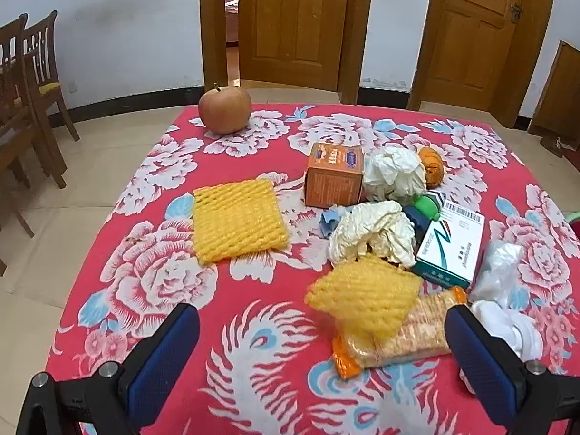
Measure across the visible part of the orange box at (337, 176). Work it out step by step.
Physical size ~ 4.7 cm
Edge pixels: (306, 173), (361, 179)
Size in pixels = sqrt((361 - 306)**2 + (179 - 173)**2) = 55 px
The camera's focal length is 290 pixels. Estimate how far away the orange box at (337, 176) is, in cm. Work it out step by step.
Depth = focal length * physical size / size in pixels = 290 * 4.7 / 55 = 24.8 cm
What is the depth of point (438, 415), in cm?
14.5
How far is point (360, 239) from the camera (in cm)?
20.8
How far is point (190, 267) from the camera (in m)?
0.211
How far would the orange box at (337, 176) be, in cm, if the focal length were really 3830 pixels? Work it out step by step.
Depth = focal length * physical size / size in pixels = 3830 * 4.7 / 55 = 327.3 cm
